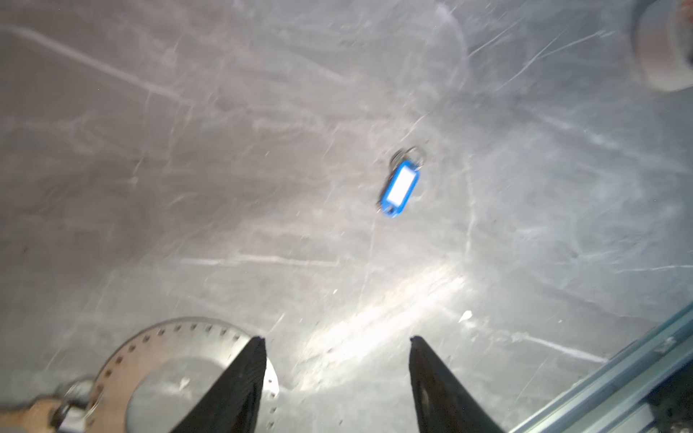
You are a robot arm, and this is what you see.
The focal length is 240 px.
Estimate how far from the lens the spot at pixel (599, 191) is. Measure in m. 0.249 m
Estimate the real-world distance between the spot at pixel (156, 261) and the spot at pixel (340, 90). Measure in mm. 196 mm
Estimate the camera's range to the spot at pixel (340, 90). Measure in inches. 8.2 in
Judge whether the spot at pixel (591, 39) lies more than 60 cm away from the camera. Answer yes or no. no
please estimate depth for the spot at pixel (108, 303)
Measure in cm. 18.4 cm
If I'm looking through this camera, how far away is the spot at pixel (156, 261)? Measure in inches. 7.4 in
